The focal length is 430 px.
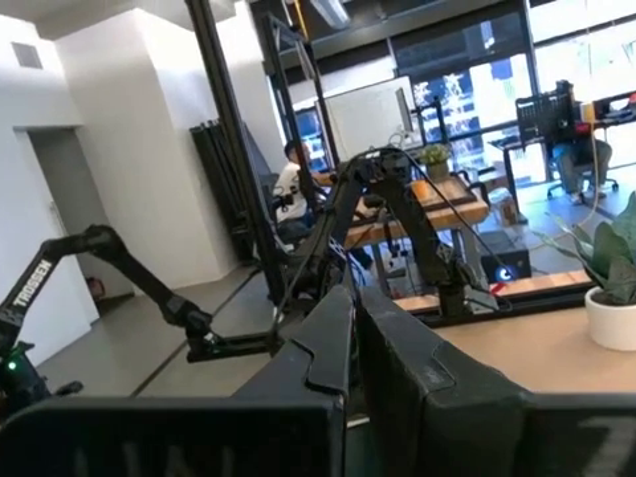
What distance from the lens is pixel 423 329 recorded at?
0.265 feet

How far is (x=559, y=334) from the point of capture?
76.2cm

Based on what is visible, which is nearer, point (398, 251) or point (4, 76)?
point (398, 251)

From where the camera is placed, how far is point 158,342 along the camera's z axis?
11.707 feet

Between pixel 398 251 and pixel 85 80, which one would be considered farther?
pixel 85 80

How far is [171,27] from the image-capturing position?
426.6cm

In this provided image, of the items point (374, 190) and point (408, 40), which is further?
point (408, 40)

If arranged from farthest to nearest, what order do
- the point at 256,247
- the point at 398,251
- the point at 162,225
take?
the point at 162,225 → the point at 398,251 → the point at 256,247

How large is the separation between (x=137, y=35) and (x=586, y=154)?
4.143 metres

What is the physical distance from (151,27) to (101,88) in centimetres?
74.6

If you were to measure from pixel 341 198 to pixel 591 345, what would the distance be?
48.4 centimetres

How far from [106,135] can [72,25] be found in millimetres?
995

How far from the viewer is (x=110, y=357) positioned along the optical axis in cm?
353.5

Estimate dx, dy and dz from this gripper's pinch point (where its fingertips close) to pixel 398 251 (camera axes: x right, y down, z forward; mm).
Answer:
(362, 40, 1895)

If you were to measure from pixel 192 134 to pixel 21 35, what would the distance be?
1647 millimetres

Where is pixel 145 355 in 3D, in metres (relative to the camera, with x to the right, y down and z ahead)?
(-1.353, 0.918, 3.365)

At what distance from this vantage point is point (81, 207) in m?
4.250

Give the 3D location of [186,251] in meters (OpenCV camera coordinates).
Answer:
(-1.343, 0.127, 4.391)

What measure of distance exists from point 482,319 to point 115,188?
4.197 m

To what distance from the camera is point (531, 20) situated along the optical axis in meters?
4.153

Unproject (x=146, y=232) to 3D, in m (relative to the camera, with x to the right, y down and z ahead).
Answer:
(-1.746, -0.061, 4.379)

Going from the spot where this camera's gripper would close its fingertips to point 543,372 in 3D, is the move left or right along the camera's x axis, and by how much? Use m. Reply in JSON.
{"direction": "right", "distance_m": 0.345}

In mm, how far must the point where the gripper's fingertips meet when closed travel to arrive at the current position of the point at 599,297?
750

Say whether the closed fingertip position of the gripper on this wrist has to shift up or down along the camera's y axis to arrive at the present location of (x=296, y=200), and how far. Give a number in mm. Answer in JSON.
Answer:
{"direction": "up", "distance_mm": 225}

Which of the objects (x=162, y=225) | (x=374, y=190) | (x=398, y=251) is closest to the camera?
(x=374, y=190)

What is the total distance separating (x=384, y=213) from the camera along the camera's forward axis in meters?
1.948

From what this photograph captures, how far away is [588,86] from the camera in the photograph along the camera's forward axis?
417.5 centimetres
